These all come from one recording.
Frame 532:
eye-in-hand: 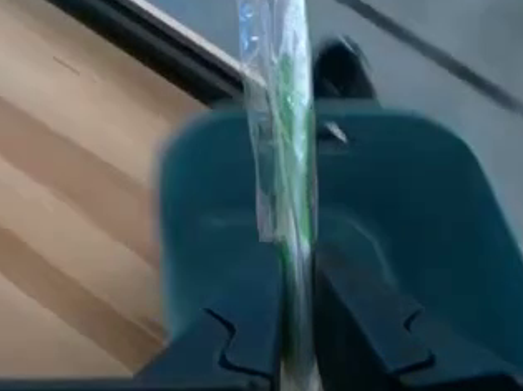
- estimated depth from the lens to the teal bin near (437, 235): 250 millimetres
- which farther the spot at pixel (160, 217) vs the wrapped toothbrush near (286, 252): the spot at pixel (160, 217)
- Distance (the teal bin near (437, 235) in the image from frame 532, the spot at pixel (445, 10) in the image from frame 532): 1865 millimetres
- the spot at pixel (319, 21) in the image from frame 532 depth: 1680 millimetres
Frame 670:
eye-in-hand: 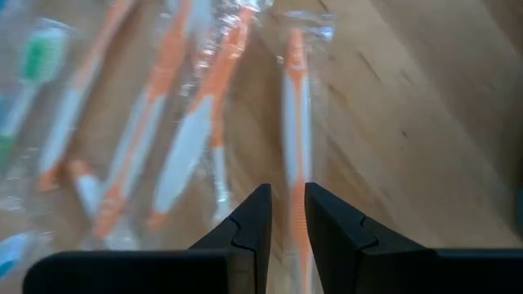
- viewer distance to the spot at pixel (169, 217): 139 millimetres
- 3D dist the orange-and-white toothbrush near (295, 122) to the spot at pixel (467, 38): 100 millimetres
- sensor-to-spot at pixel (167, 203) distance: 139 millimetres
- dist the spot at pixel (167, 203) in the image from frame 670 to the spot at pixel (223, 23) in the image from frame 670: 97 millimetres
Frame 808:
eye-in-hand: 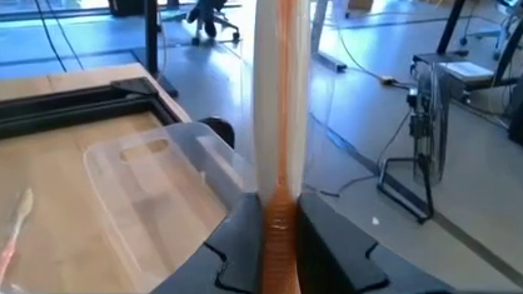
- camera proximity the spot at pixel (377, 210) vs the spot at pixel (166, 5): the spot at pixel (377, 210)
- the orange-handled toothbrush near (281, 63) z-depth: 97 millimetres
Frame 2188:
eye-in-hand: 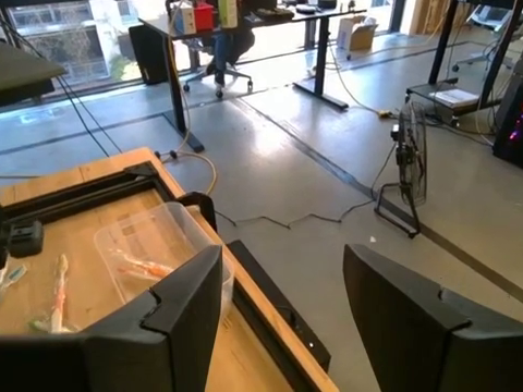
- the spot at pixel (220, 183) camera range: 2285 millimetres
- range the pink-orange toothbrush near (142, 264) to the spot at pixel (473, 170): 2450 millimetres
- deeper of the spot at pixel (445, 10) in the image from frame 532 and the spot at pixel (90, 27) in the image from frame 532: the spot at pixel (445, 10) in the image from frame 532
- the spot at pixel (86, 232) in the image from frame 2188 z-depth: 631 millimetres
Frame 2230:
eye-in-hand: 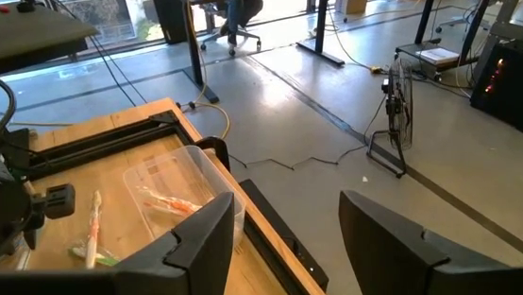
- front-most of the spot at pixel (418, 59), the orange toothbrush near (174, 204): the orange toothbrush near (174, 204)
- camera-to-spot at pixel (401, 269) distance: 67 millimetres
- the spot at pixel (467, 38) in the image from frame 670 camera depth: 136 millimetres
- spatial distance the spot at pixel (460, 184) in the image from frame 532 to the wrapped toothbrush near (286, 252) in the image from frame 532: 166 millimetres
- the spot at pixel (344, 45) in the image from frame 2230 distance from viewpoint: 3551 millimetres
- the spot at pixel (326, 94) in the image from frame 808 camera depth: 2738 millimetres
